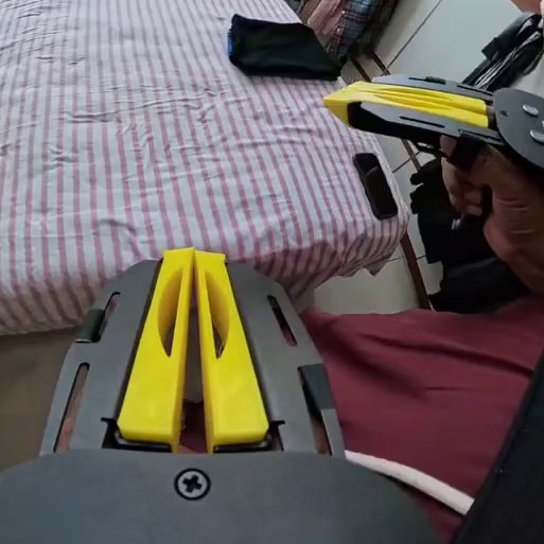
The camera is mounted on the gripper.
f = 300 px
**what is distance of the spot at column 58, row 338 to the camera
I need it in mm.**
977 millimeters

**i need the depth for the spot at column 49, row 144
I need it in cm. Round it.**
56 centimeters

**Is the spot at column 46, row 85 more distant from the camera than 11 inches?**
yes

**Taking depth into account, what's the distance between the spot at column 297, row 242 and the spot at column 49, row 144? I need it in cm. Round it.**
68 centimeters

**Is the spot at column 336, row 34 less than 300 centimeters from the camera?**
yes

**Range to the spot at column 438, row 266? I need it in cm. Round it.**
161 centimeters

